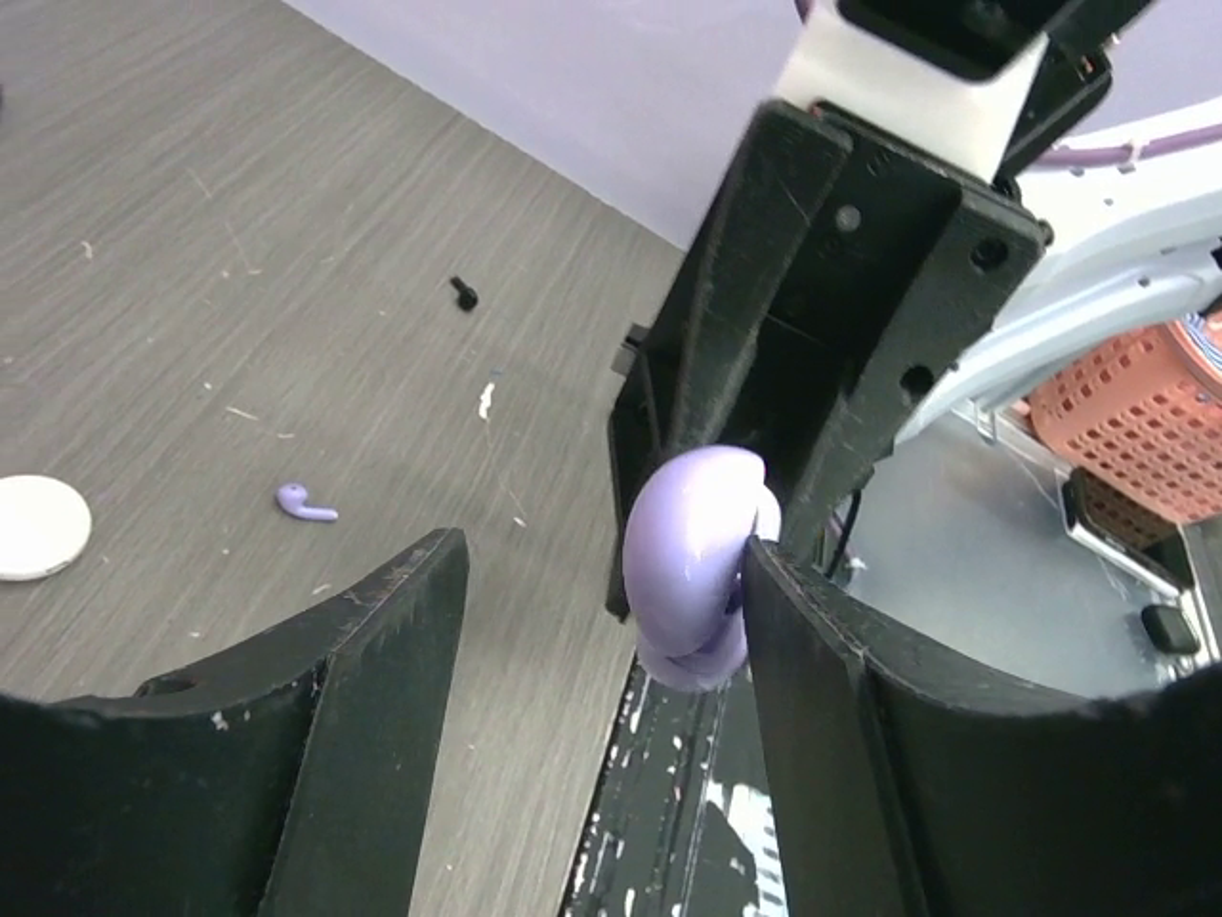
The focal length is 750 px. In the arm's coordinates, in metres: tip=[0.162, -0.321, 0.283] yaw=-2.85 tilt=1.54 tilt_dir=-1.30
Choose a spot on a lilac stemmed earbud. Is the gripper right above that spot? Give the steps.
Lilac stemmed earbud: pixel (694, 516)
Going straight down, the gripper lands at: (368, 818)
Offset right in the picture ~ 0.011 m
Offset up in the picture ~ -0.001 m
Picture right, in the arm's axes = (cos(yaw), sin(yaw)) = (cos(-2.85), sin(-2.85)) = (-0.958, -0.287)
Picture up, in the arm's axes = (-sin(yaw), cos(yaw)) = (0.287, -0.958)
Move = offset right * picture right + offset up * picture up = 0.011 * (-0.958, -0.287) + (-0.001) * (0.287, -0.958) = (-0.011, -0.002) m
Target = tip + move = (0.162, -0.321) + (-0.011, -0.002) = (0.151, -0.323) m
Distance to move = sqrt((-0.011)**2 + (-0.002)**2) = 0.011 m
Lined up (within 0.02 m)? 0.011 < 0.02, so yes
